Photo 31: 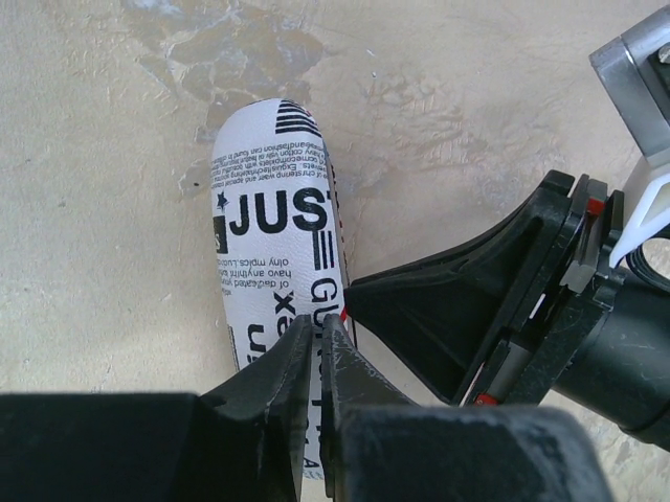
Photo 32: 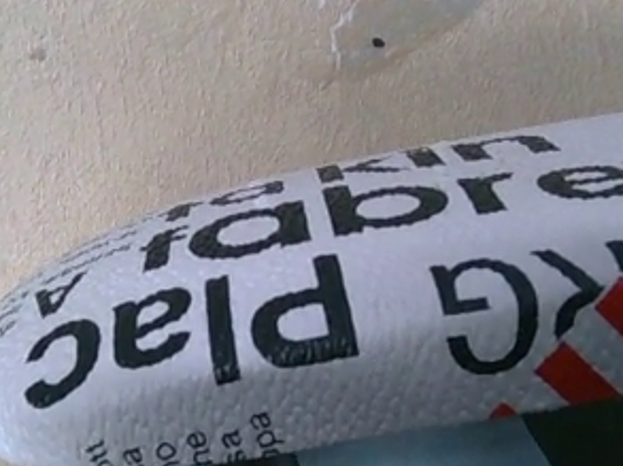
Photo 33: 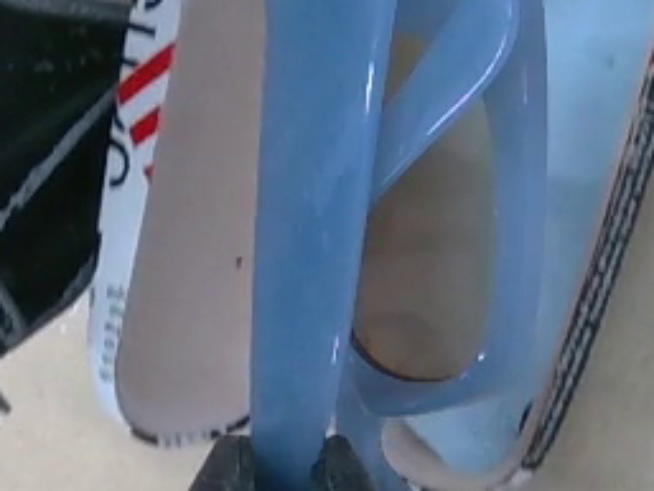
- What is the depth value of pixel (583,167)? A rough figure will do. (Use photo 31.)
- roughly 32 cm
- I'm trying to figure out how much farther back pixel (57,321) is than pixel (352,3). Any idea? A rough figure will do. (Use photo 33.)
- roughly 16 cm
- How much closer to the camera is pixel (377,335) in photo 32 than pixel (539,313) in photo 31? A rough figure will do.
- 8 cm
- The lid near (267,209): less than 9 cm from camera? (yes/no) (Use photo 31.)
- no
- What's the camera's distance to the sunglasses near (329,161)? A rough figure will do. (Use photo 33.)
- roughly 13 cm
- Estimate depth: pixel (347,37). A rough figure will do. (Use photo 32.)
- roughly 15 cm
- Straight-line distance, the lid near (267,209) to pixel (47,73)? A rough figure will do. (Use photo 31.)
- roughly 13 cm
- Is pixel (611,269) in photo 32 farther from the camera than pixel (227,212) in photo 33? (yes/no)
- no
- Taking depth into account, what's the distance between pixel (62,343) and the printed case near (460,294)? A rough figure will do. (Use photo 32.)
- roughly 4 cm
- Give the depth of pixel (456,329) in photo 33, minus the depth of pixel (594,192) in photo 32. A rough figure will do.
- 6 cm
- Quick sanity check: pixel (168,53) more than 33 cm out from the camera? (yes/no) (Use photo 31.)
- no
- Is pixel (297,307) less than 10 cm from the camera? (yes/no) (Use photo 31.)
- no
